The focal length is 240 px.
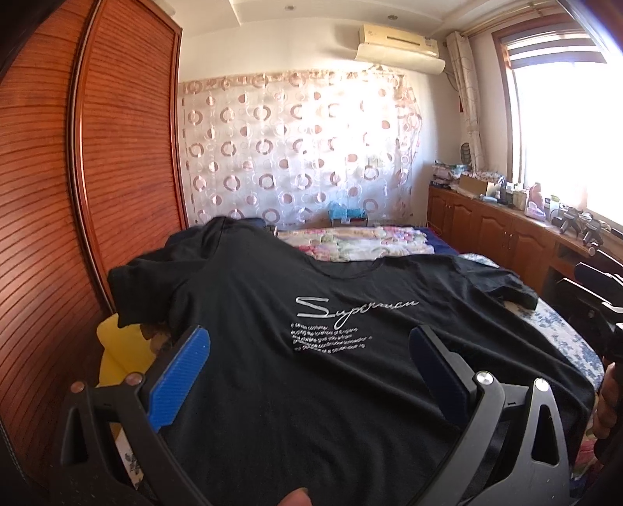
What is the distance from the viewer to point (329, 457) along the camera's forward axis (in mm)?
137

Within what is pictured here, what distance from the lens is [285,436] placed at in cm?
15.5

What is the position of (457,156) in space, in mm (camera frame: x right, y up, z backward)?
(1535, 1058, -1961)

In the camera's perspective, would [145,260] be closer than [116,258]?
Yes

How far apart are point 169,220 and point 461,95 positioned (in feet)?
8.34

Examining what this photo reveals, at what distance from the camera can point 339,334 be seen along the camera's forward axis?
27.5 cm

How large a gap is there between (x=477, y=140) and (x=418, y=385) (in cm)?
227.8

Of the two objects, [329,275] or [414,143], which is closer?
[329,275]

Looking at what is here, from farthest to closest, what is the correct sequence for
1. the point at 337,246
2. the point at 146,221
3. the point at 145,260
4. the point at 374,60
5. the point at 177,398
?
the point at 374,60, the point at 337,246, the point at 146,221, the point at 145,260, the point at 177,398

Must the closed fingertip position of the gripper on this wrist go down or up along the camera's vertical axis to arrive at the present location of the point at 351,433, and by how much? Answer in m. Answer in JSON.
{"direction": "down", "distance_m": 0.110}

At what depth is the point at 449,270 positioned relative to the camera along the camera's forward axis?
407 millimetres

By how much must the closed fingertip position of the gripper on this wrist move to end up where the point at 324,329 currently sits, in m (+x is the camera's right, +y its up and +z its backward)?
(0.018, -0.051, -0.148)

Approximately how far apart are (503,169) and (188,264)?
2252 millimetres

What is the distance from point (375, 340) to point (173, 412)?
0.24 m

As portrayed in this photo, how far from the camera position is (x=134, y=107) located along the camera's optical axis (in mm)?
615

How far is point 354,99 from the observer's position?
1.73 meters

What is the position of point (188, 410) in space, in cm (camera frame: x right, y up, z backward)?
(-10.8, -13.5, -16.1)

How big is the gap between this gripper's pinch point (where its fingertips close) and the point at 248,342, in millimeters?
135

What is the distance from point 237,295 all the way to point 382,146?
2085 mm

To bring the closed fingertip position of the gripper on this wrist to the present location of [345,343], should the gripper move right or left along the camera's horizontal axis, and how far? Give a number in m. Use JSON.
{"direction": "right", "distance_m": 0.042}

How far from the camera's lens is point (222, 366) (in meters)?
0.21

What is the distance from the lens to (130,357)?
306 millimetres

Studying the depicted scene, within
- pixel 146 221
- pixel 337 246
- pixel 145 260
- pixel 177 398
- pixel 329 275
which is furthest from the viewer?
pixel 337 246

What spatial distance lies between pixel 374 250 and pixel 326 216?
1033mm

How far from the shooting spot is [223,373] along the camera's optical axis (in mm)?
201

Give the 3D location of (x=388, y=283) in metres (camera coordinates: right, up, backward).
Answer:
(0.134, -0.043, -0.393)

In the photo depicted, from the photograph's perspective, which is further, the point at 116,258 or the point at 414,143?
the point at 414,143
